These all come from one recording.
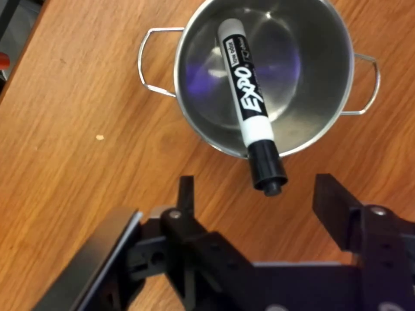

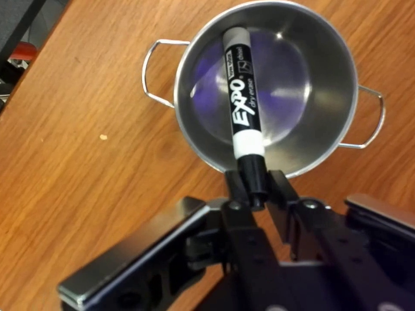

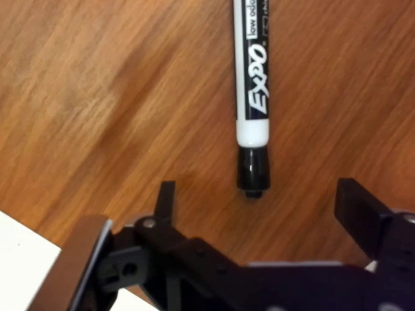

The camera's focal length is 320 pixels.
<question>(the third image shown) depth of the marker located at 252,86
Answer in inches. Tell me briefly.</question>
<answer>Maybe 6.2 inches.</answer>
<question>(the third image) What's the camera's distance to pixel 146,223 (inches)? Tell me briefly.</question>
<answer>I'd say 4.5 inches.</answer>
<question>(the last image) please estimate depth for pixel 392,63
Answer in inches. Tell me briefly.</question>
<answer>Close to 6.6 inches.</answer>
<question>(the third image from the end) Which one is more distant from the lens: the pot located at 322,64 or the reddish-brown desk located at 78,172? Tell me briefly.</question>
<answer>The more distant is the reddish-brown desk.</answer>
